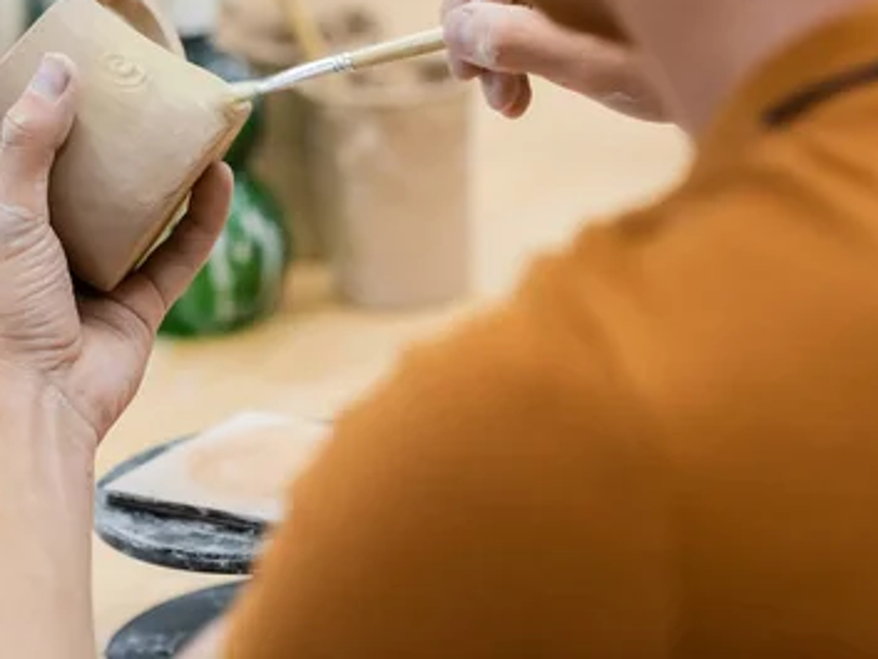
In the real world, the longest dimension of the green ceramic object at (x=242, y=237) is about 0.13 meters.
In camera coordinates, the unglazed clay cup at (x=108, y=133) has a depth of 1.26 meters.
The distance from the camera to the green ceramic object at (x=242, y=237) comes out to 1.56 meters.
